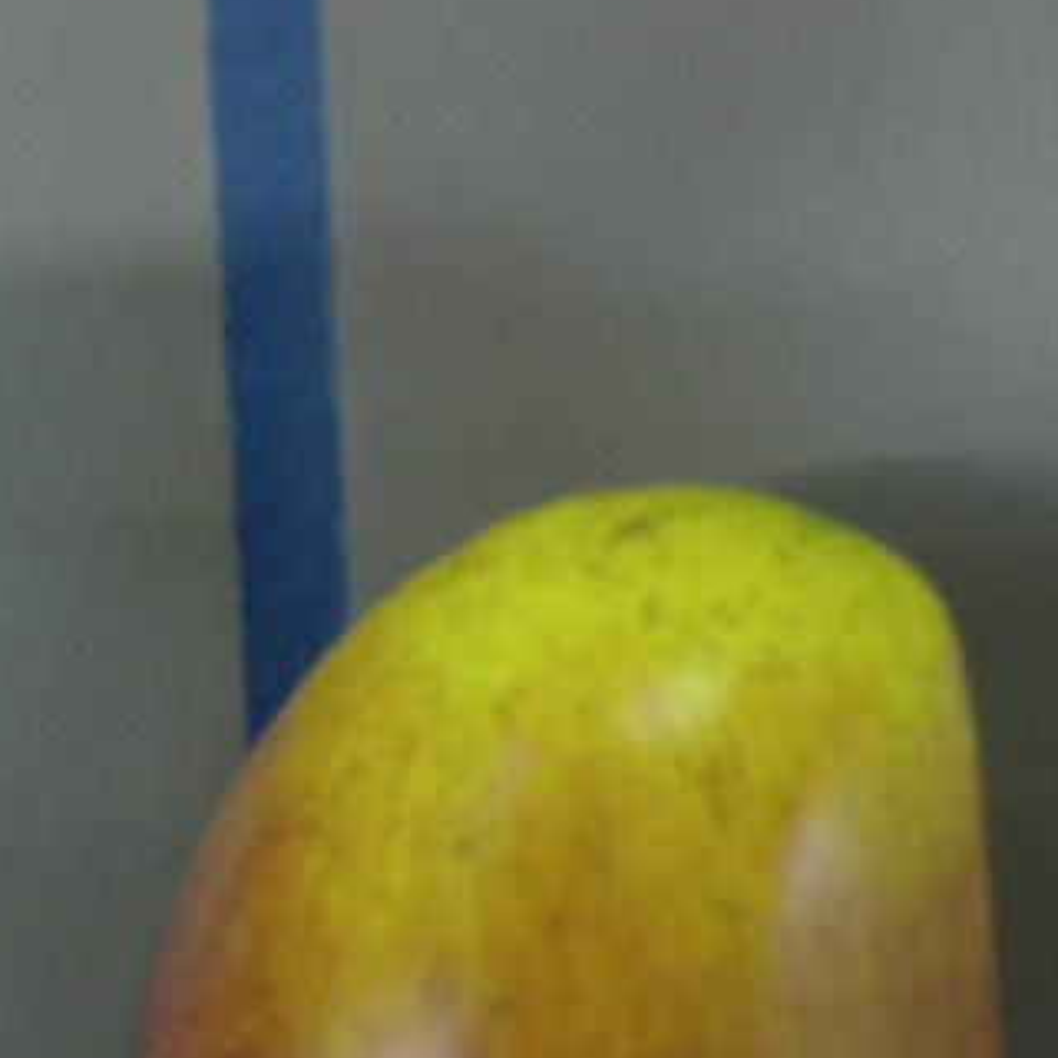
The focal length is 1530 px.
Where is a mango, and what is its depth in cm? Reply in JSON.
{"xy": [583, 920], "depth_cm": 9.2}
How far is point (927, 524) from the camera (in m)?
0.14
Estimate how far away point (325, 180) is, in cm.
13.5
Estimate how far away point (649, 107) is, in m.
0.13
